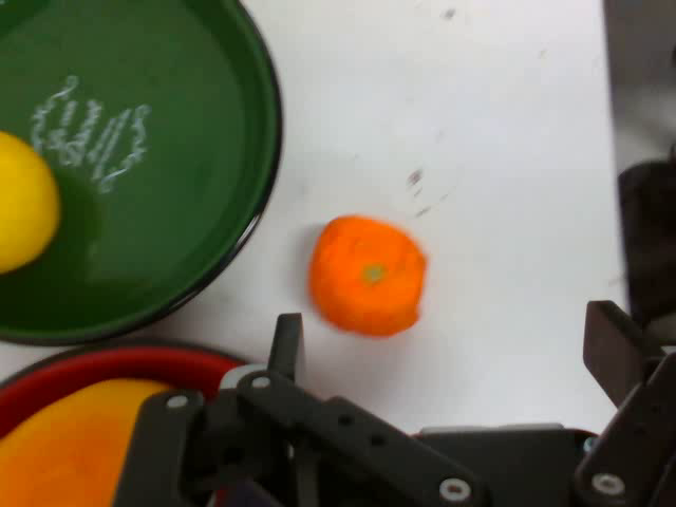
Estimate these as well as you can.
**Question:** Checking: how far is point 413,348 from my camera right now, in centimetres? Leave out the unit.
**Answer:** 32.8

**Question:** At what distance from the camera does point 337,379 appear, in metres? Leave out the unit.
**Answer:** 0.325

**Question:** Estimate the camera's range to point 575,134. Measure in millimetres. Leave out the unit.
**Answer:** 351

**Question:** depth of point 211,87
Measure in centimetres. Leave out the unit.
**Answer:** 33.3

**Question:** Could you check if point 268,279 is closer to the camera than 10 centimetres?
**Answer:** nope

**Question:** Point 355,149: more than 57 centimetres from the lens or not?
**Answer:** nope

